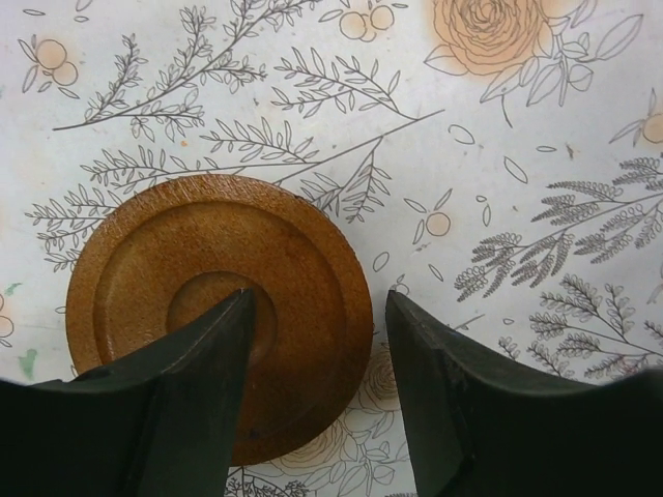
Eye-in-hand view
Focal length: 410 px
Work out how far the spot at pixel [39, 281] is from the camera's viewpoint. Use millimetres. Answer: 151 millimetres.
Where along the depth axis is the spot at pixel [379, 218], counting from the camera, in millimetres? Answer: 151 millimetres.
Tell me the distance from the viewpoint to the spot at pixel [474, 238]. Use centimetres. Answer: 15.4 centimetres.
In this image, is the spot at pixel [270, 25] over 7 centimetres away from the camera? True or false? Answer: True.
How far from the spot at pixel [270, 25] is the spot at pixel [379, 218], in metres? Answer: 0.078 metres.
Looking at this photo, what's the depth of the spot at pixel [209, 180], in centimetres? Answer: 13.5 centimetres.
